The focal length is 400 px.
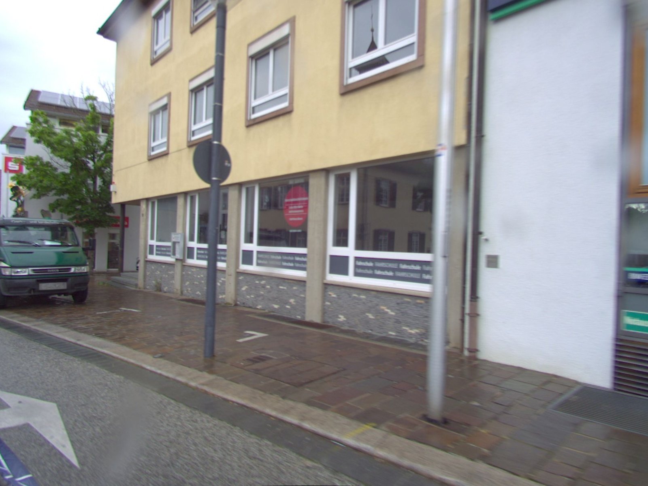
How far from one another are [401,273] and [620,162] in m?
3.23

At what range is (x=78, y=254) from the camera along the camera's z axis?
34.1 feet

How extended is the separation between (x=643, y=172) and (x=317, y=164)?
16.4 feet

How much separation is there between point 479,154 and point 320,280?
12.2 ft

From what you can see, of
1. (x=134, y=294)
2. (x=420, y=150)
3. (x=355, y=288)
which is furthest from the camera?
(x=134, y=294)

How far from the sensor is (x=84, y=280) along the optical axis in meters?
10.1

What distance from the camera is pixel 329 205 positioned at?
782cm

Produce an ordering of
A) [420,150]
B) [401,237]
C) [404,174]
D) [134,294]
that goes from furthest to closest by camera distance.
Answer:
[401,237] → [134,294] → [404,174] → [420,150]

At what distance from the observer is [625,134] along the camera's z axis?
4.10 metres

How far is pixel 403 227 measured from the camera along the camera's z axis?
14.1m

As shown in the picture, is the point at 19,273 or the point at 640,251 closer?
the point at 640,251

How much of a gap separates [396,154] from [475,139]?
4.59 ft

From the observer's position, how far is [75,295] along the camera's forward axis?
1059 cm

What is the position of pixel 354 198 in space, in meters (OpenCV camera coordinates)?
(0.56, -0.79, 7.35)

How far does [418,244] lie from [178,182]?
314 inches

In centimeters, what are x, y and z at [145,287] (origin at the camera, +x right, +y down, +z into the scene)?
(-640, 157, 1430)

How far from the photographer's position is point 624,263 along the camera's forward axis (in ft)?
13.7

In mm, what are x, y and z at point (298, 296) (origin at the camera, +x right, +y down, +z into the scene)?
(-517, 1065, 8287)

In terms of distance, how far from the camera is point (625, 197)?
4195mm

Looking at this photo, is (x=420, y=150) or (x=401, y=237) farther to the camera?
(x=401, y=237)

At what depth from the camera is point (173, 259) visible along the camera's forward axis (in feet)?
40.3

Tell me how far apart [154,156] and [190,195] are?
266 cm
